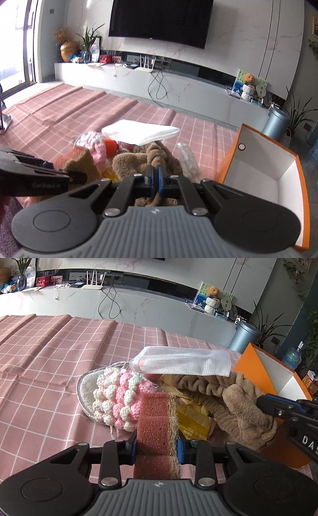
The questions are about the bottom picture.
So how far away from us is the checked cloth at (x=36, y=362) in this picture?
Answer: 29.6 centimetres
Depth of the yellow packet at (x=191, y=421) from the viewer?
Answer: 21.9 centimetres
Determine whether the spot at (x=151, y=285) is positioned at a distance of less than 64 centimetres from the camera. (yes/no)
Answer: no
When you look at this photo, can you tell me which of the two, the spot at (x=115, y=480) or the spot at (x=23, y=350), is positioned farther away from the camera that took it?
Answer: the spot at (x=23, y=350)
